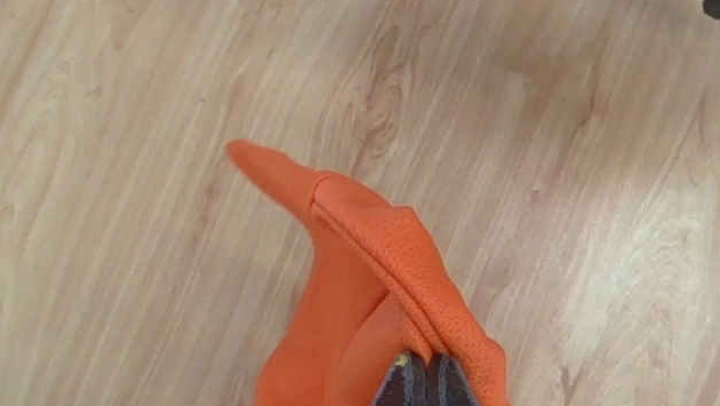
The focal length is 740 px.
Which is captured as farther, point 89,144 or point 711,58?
point 89,144

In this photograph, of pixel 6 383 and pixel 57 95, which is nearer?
pixel 6 383

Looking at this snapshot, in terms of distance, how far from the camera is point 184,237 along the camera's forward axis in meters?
0.458

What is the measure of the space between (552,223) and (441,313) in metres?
0.309

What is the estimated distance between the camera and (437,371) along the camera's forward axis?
0.428 feet

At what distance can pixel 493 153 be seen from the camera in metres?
0.445

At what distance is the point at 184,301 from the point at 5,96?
173 mm

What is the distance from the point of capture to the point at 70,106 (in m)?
0.483

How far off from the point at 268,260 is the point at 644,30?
26.7cm

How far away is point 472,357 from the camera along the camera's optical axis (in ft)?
0.454

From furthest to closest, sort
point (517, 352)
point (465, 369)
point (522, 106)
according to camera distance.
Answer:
point (522, 106) → point (517, 352) → point (465, 369)

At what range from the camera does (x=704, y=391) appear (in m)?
0.402

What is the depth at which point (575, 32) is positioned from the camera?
1.489 ft

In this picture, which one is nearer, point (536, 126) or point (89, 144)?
point (536, 126)

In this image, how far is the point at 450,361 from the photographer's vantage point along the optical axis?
0.134 meters

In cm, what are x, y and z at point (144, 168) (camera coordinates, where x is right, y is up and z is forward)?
(-12.9, 1.9, 46.9)

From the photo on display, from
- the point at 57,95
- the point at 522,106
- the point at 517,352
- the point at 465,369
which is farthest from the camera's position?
the point at 57,95

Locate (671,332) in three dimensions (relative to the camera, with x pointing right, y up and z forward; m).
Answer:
(0.181, -0.075, 0.411)

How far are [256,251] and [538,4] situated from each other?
22.8cm

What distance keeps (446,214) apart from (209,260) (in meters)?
0.144

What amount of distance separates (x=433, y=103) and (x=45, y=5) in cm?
25.2

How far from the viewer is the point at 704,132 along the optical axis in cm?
43.2

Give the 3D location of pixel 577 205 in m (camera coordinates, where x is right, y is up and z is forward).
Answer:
(0.130, -0.001, 0.433)
